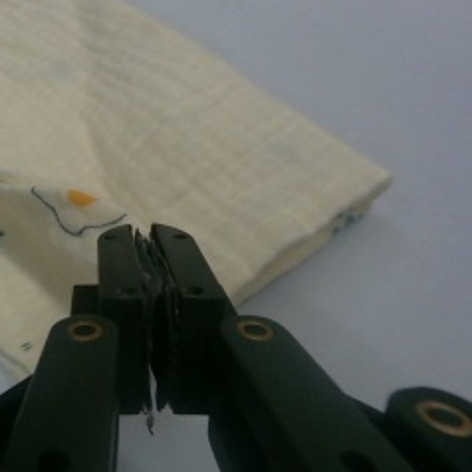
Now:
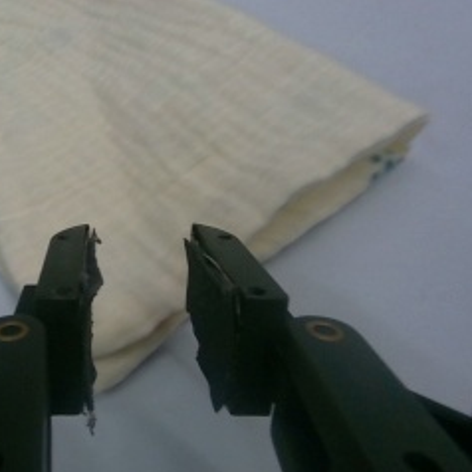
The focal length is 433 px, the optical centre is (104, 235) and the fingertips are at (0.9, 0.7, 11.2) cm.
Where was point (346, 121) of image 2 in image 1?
[325, 175]
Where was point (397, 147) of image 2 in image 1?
[362, 205]
